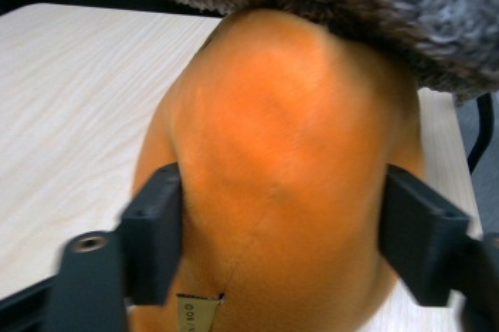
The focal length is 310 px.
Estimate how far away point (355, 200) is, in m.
0.077
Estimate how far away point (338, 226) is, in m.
0.075
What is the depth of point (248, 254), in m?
0.076
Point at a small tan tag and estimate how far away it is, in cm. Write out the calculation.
Location: (199, 312)
Edge pixels: (177, 312), (216, 312)
Span in the image = 216 - 177 = 39 px
Real span ≈ 1.1 cm
Distance = focal length · real span / span in the image = 310 · 1.1 / 39 = 8.7 cm
